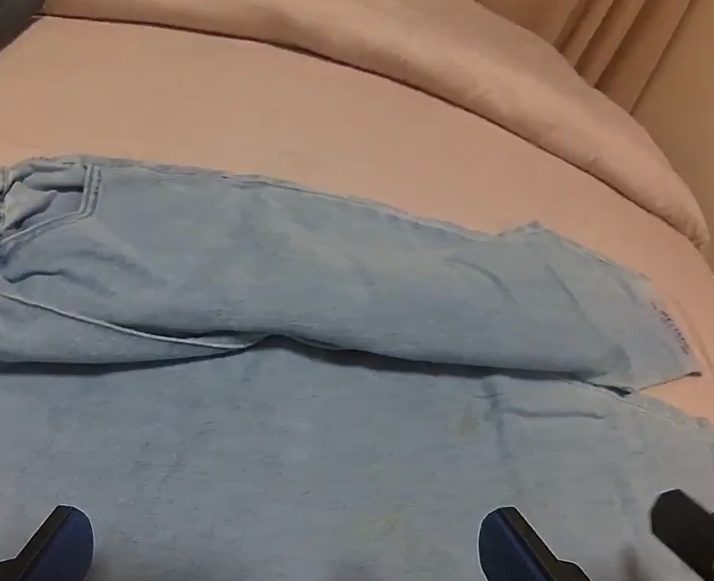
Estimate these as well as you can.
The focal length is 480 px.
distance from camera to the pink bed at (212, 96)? It's about 0.37 m away.
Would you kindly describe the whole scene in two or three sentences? Light blue denim jeans are spread over a peach-pink sheet, with one leg bunched along the far side and a pocket visible at the left. Behind them is a raised ridge of similarly coloured bedding, with pleated, curtain-like fabric in the upper right corner. Dark gripper tips show along the bottom edge of the view.
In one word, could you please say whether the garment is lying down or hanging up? Lying
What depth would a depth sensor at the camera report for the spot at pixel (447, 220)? Somewhere near 0.36 m.
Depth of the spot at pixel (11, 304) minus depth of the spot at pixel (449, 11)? Close to -0.58 m.
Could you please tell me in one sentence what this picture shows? A pair of light blue jeans is laid out on a bed with peach-pink bedding, with dark gripper tips visible at the bottom edge.
